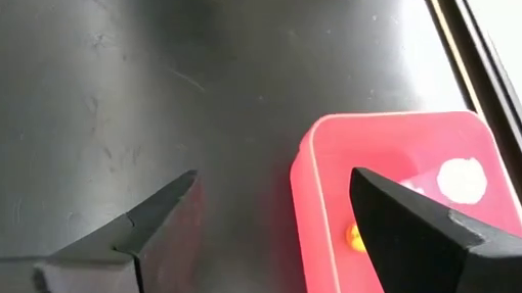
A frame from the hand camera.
Looking at the image, is the red bin at (x=377, y=146) situated on the gripper's left or right? right
Along the gripper's pointing direction, would the red bin at (x=377, y=146) lie beyond a 3 in advance? yes
